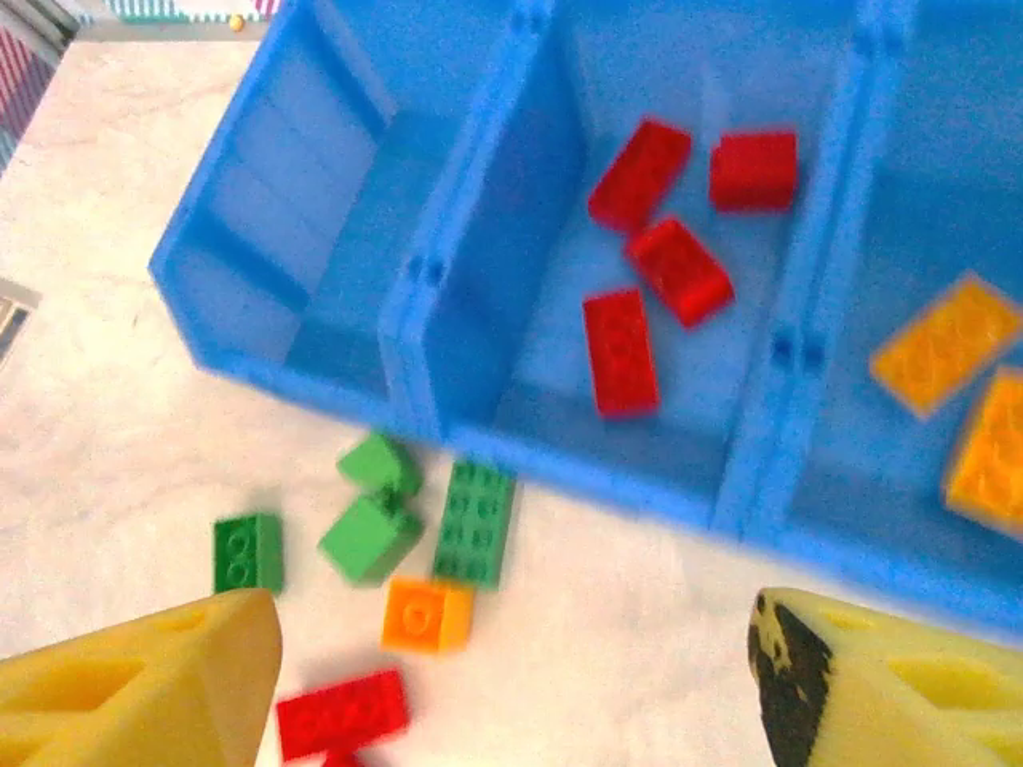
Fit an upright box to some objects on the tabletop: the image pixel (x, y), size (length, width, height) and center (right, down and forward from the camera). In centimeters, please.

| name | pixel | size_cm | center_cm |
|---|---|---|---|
| green toy brick | [376, 532] | [4.5, 3.6, 3.2] | [-7.1, 8.5, 34.2] |
| green toy brick | [379, 464] | [4.0, 2.9, 3.1] | [-6.9, 4.9, 35.4] |

